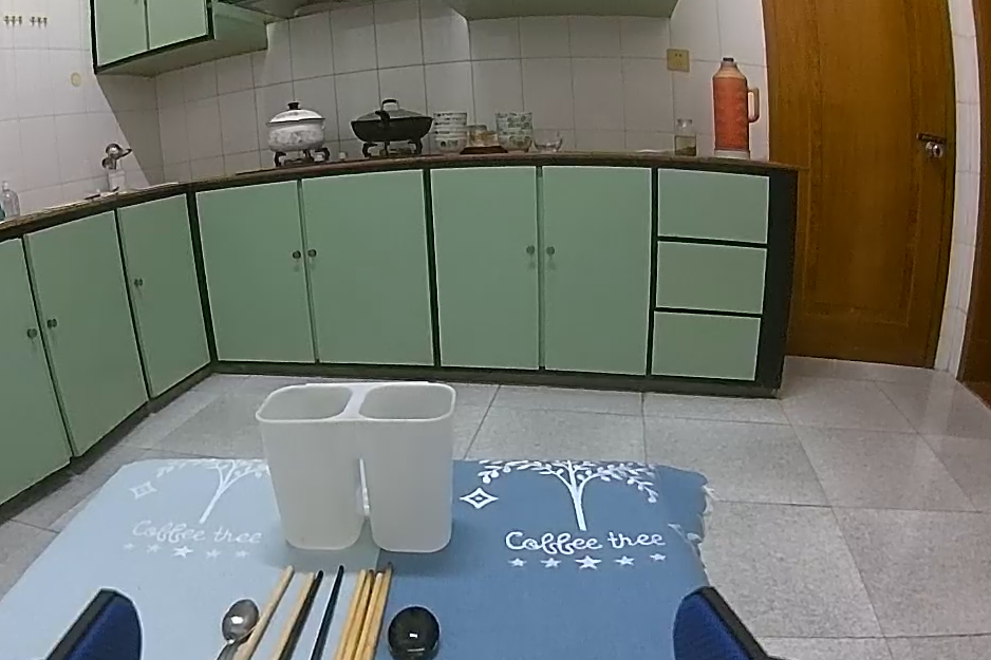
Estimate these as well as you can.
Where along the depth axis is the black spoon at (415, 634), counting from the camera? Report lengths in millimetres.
About 417 mm from the camera.
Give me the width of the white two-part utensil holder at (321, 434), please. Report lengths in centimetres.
My estimate is 14.4 cm.
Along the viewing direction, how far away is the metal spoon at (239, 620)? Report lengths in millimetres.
I'd say 445 mm.
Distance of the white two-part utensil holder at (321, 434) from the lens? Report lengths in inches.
It's roughly 19.0 in from the lens.
